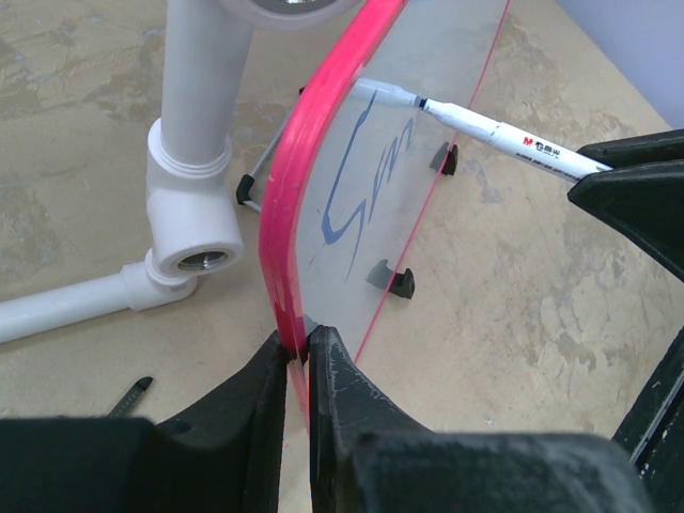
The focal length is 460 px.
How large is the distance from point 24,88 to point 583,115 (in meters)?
0.608

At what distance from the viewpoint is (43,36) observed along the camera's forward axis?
380mm

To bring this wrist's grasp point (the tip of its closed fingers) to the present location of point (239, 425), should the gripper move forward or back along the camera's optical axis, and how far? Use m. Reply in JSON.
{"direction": "back", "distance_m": 0.073}

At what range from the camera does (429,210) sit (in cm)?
45.1

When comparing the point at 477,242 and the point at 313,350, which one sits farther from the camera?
the point at 477,242

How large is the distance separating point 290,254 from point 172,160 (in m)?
0.178

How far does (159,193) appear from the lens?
0.814 ft

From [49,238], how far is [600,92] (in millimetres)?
664

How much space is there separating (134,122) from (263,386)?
0.352m

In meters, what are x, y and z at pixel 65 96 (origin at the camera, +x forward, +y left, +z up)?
(0.367, 0.226, 0.130)

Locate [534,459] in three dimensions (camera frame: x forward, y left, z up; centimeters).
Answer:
(3.3, -1.4, -1.4)

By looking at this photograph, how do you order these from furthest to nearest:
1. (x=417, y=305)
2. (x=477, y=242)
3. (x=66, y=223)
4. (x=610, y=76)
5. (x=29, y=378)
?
(x=610, y=76) > (x=477, y=242) > (x=417, y=305) > (x=66, y=223) > (x=29, y=378)

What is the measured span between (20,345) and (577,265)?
0.505 metres

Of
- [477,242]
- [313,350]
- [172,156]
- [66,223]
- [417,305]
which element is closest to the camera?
[313,350]

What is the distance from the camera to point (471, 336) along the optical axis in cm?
41.5

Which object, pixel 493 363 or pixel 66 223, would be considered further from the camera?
pixel 493 363

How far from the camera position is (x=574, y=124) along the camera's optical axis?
0.576 m

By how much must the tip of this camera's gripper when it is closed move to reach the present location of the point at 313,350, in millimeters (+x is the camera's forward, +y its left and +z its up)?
(-25, -4, 1)

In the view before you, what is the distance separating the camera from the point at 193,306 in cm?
34.2

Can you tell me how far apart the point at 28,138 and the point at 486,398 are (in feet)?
1.403

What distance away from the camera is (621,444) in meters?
0.424

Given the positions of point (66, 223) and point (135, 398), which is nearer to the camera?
point (135, 398)

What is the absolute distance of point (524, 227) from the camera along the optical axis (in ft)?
1.591

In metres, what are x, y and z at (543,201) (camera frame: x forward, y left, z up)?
(0.508, -0.221, 0.060)

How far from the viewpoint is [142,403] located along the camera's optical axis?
1.007 feet

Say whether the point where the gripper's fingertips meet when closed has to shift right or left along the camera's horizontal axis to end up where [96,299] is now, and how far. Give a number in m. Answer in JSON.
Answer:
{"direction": "left", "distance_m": 0.154}

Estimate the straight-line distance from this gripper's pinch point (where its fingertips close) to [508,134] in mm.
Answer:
102
